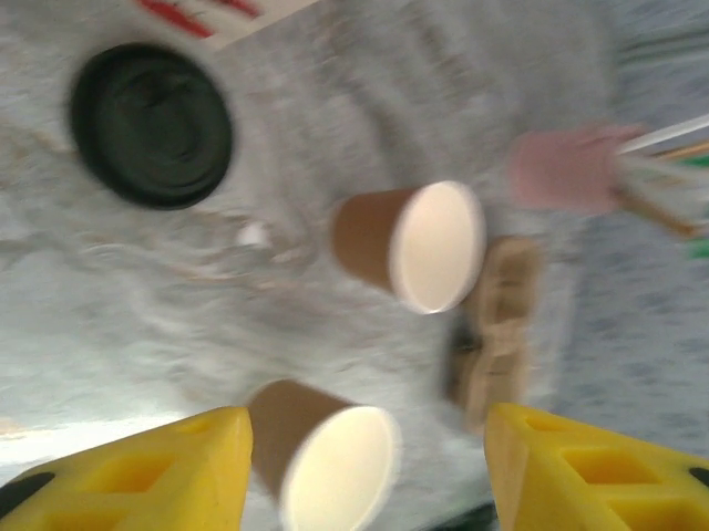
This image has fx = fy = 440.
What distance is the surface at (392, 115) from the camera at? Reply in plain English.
Its depth is about 0.369 m.
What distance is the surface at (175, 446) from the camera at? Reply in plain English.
Its depth is about 0.072 m.
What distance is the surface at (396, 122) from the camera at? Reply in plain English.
Its depth is about 0.372 m.
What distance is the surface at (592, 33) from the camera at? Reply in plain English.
Its depth is about 0.602 m.
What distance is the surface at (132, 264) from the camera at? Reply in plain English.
Its depth is about 0.248 m.
